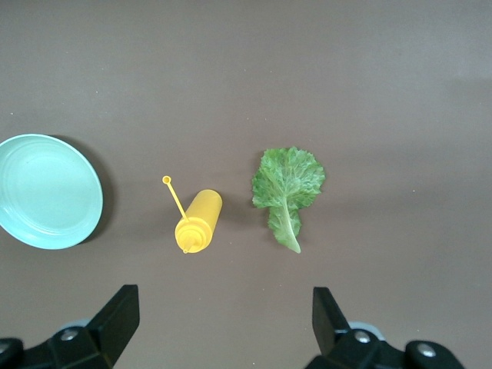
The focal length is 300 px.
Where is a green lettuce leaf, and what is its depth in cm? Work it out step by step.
Location: (289, 178)
Edges: (271, 229), (299, 149)
Size in the image = sqrt((299 - 271)**2 + (229 - 149)**2) = 85 px
Physical size ~ 14.0 cm
Depth = focal length * physical size / size in the image = 300 * 14.0 / 85 = 49.4 cm
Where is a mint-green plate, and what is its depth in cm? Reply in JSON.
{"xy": [50, 184], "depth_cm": 50.6}
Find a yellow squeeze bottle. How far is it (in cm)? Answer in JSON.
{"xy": [195, 228], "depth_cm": 36.2}
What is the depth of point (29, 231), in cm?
52.0
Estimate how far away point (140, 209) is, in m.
0.518
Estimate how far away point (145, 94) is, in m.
0.471
